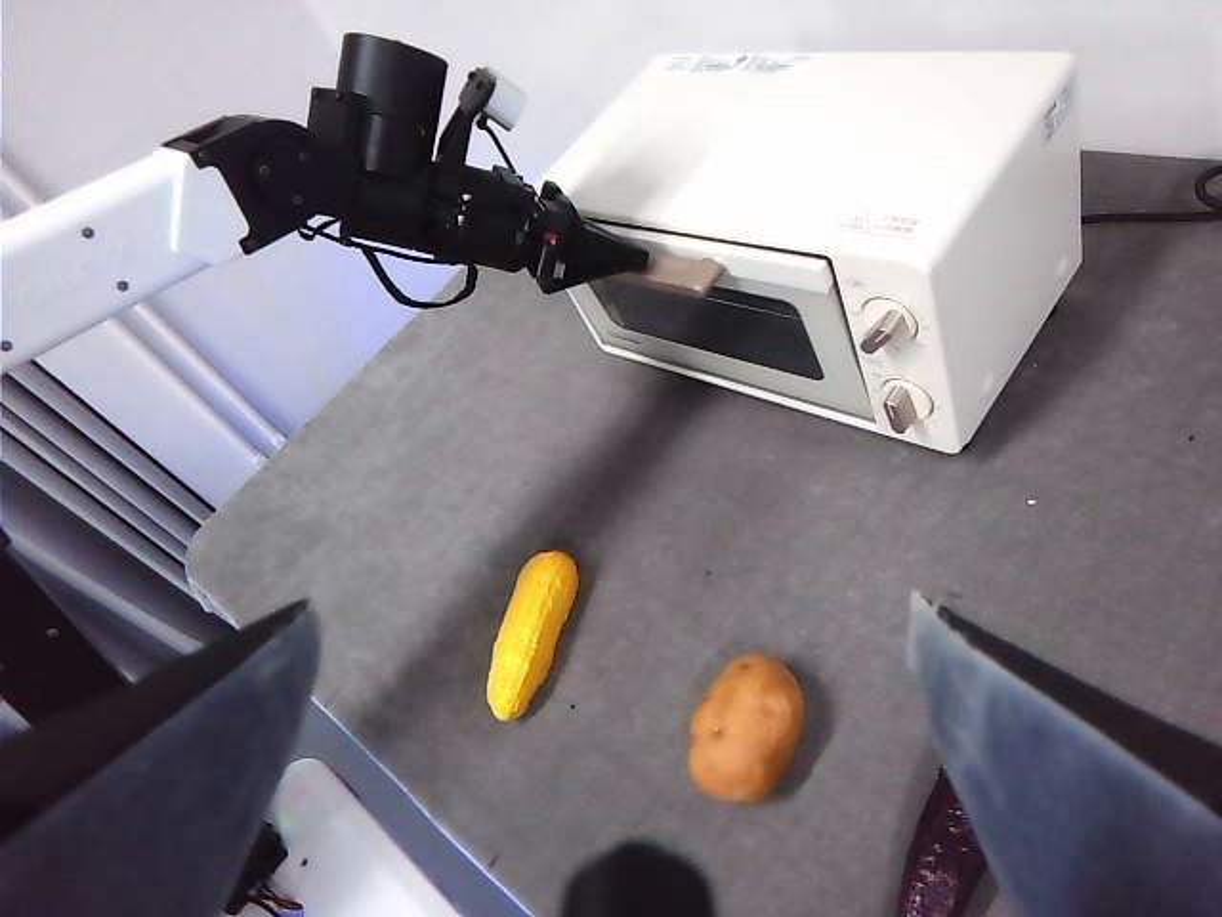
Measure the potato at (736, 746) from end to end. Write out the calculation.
Actual size ≈ 8.9 cm
Opposite edges: (712, 795), (779, 662)
Size in pixels = √((779 - 712)² + (795 - 662)²) = 149 px
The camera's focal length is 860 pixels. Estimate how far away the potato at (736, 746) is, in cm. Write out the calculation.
Depth = focal length · actual size / size in pixels = 860 · 8.9 / 149 = 51.4 cm
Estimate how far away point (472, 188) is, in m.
0.53
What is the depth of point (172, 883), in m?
0.09
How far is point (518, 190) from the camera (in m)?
0.55
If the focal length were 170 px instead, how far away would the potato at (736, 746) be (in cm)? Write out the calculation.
Depth = focal length · actual size / size in pixels = 170 · 8.9 / 149 = 10.2 cm
